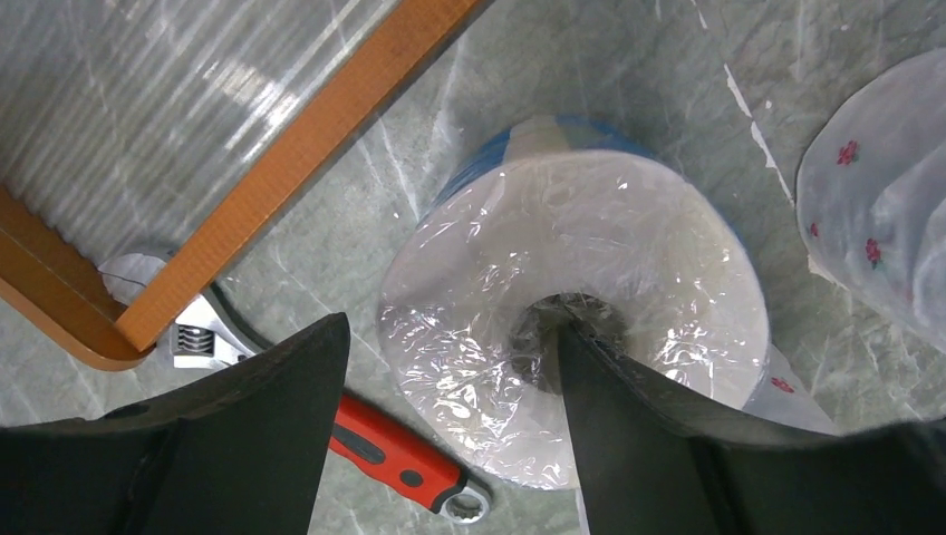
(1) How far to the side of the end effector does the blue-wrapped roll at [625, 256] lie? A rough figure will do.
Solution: 5 cm right
